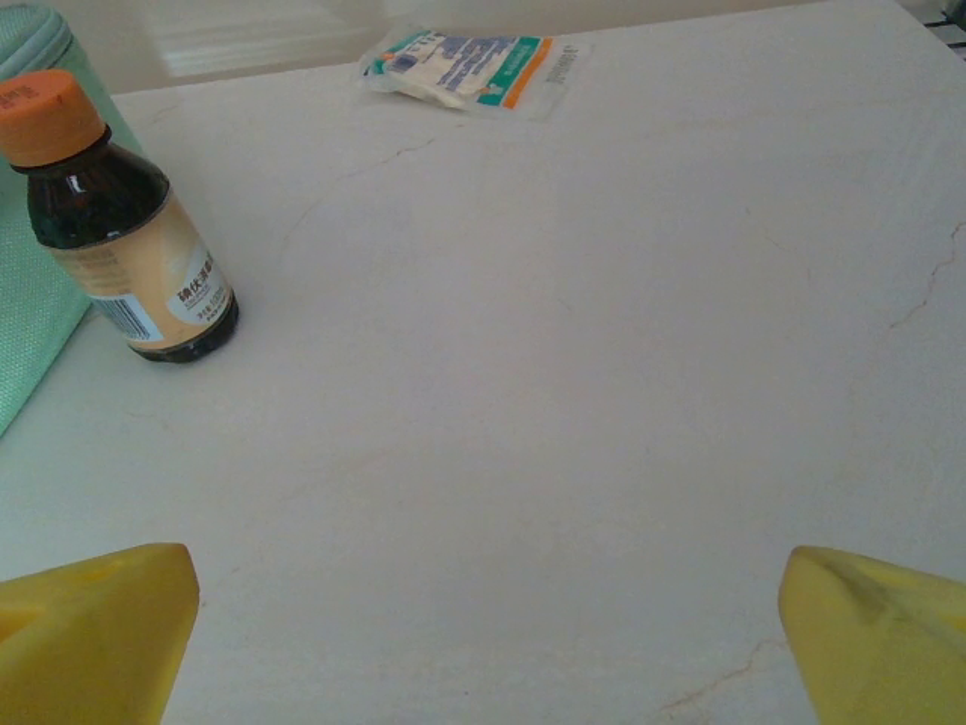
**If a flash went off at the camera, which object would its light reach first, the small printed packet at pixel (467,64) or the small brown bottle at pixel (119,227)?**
the small brown bottle

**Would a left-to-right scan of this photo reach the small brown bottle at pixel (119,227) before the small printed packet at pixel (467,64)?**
yes

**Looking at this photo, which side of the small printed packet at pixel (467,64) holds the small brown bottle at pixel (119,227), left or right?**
left

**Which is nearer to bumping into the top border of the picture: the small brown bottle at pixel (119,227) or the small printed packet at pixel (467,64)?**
the small printed packet

